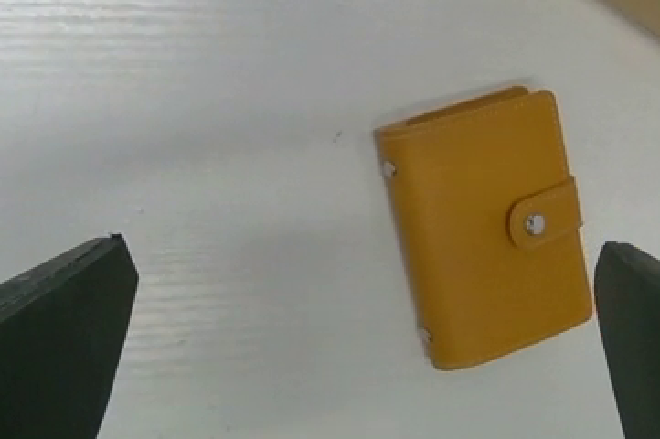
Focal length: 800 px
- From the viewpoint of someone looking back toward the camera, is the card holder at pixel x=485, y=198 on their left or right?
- Left
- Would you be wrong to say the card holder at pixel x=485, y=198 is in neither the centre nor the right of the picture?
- Yes
